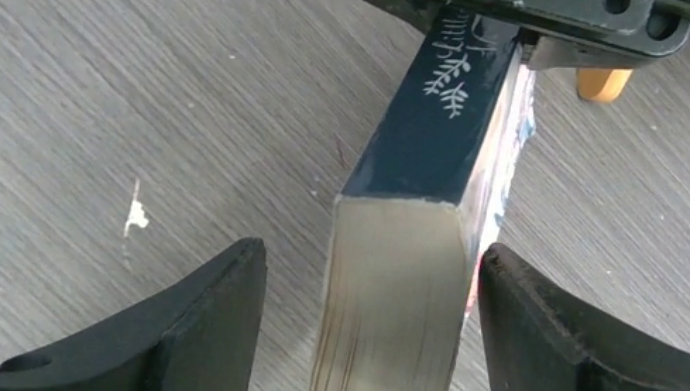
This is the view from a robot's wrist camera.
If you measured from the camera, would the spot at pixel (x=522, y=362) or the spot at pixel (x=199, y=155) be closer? Going with the spot at pixel (x=522, y=362).
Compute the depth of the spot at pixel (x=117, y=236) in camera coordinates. It's about 255 millimeters away.
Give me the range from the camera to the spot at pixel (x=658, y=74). Roughly 363 millimeters from the viewpoint.
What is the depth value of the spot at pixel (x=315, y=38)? Roughly 297 millimeters from the viewpoint.
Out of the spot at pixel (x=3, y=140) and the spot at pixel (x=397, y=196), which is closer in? Looks like the spot at pixel (x=397, y=196).
